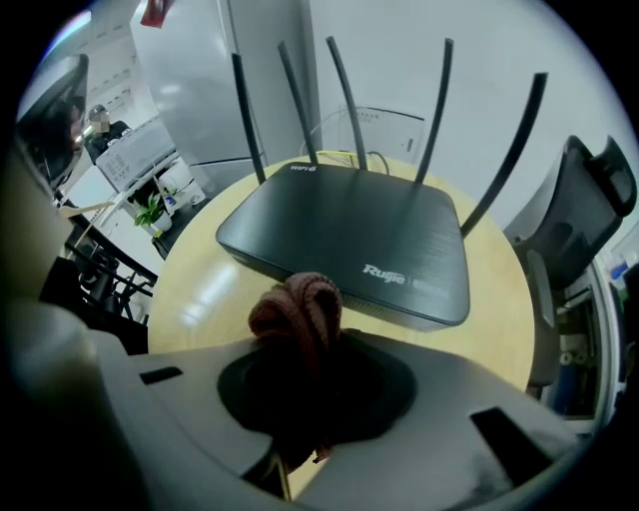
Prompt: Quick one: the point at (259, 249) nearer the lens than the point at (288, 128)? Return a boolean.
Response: true

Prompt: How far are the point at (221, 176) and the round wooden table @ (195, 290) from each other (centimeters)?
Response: 62.5

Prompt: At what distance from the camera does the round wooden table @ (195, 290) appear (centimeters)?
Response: 14.5

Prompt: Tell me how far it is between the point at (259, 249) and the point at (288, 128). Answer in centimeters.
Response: 69.7

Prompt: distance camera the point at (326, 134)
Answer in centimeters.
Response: 55.9

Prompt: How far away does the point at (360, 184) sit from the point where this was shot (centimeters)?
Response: 16.7

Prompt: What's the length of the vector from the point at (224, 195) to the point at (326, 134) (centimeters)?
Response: 54.7

